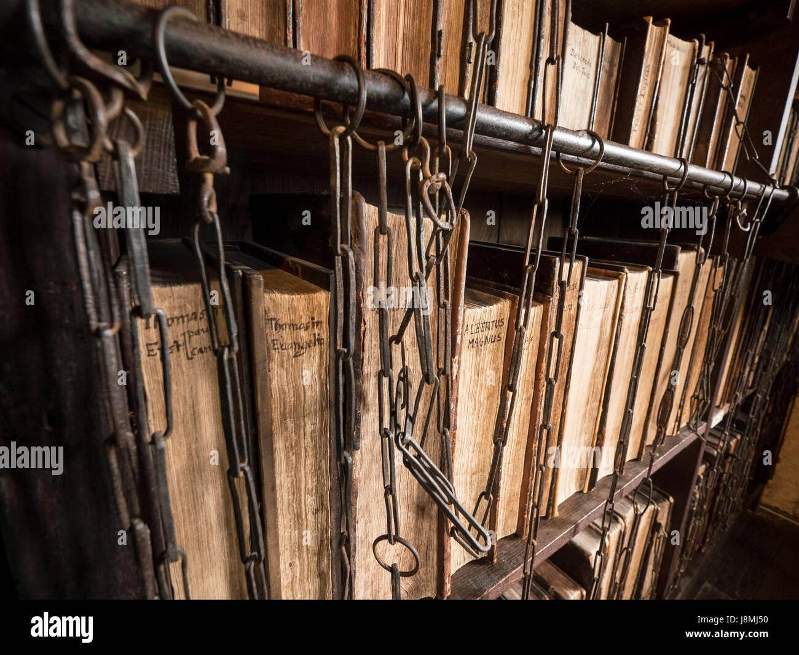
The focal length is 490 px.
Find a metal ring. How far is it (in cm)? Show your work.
Location: (166, 66)
Opposite edges: (159, 15), (214, 115)
Span in the image = √((214 − 159)² + (115 − 15)²) = 114 px
Real span ≈ 5.7 cm
Distance = focal length × real span / span in the image = 490 × 5.7 / 114 = 24.5 cm
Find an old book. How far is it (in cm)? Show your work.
Location: (368, 382)
Opposite edges: (327, 197), (413, 596)
Span in the image = √((413 − 327)² + (596 − 197)²) = 408 px
Real span ≈ 36.5 cm
Distance = focal length × real span / span in the image = 490 × 36.5 / 408 = 43.8 cm
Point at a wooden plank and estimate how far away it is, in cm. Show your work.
Location: (557, 527)
Opposite edges: (454, 599), (694, 433)
Span in the image = √((694 − 454)² + (599 − 433)²) = 292 px
Real span ≈ 36.0 cm
Distance = focal length × real span / span in the image = 490 × 36.0 / 292 = 60.4 cm
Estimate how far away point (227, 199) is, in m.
0.588
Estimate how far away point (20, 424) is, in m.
0.293
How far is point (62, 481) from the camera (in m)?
0.311
